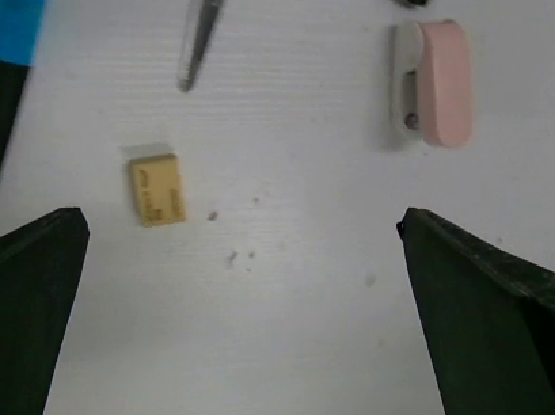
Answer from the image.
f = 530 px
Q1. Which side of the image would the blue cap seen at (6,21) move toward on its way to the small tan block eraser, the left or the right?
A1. right

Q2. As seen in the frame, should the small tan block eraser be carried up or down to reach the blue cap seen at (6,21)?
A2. up

